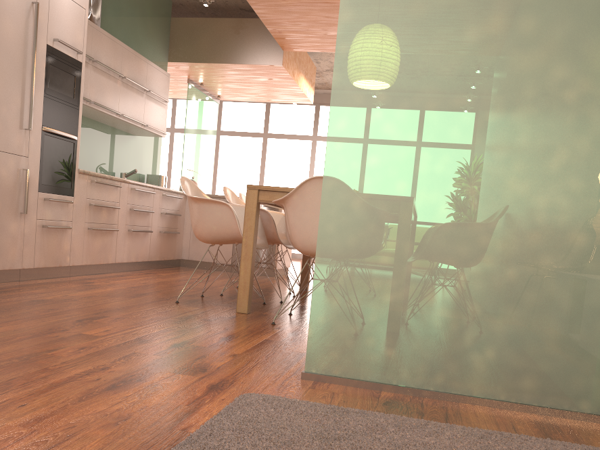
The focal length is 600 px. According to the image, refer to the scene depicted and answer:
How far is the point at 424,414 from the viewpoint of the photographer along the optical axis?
6.17ft

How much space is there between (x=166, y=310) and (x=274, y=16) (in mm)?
4072

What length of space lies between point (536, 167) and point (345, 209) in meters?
0.66

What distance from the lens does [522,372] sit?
6.68ft

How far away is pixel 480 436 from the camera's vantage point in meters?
1.64

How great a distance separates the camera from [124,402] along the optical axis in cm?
169

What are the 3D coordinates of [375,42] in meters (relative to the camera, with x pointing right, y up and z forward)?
(0.27, 0.64, 2.18)

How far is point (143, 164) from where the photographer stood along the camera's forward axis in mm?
7582

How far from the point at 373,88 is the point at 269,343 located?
130cm

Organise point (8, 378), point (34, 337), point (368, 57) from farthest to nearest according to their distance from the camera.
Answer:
point (34, 337) → point (368, 57) → point (8, 378)

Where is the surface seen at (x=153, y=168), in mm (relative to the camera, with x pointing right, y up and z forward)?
(-1915, 740, 7870)

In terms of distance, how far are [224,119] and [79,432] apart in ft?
37.7

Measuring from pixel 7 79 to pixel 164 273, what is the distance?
2.53 m

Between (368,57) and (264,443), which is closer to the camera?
(264,443)

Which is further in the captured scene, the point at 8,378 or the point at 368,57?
the point at 368,57

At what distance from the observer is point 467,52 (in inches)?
83.2

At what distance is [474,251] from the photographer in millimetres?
2085

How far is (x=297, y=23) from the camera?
6.70 metres

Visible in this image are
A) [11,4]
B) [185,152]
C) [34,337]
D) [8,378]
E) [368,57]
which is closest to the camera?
[8,378]

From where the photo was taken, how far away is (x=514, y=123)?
2.08 metres

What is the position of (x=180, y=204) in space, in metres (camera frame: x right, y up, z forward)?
(-1.41, 0.24, 7.06)

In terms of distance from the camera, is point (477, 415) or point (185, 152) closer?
point (477, 415)

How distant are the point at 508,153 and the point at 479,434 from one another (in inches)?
37.4
